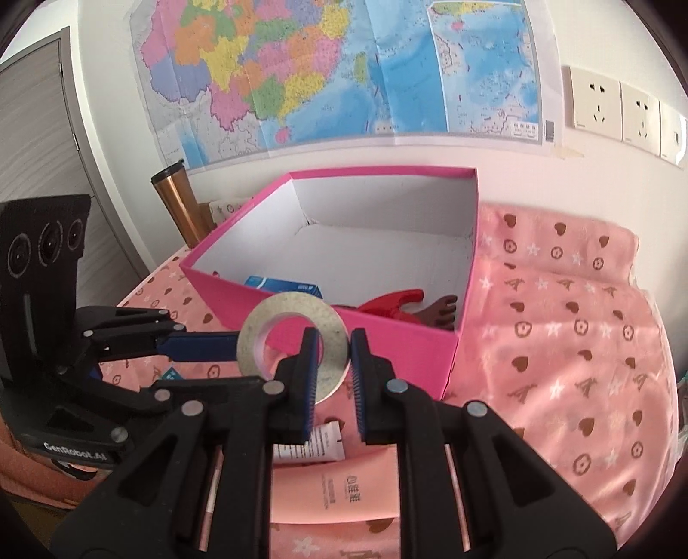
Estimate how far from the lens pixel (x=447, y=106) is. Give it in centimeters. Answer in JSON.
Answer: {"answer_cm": 26.7}
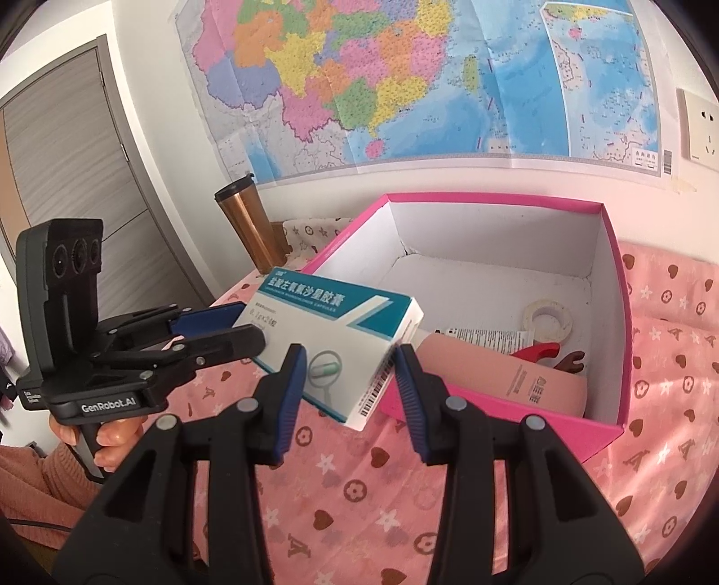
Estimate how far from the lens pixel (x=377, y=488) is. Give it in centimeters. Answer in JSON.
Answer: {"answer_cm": 17.9}
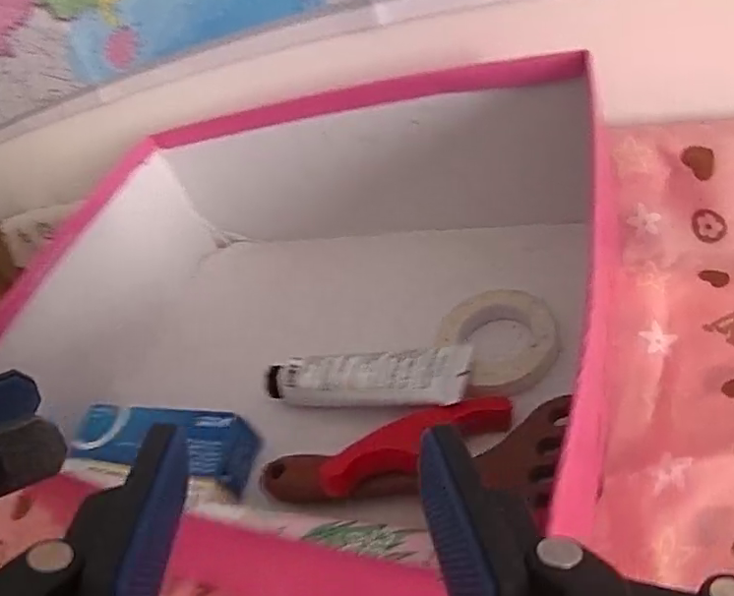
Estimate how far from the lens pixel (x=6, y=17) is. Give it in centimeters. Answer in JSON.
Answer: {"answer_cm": 39.4}
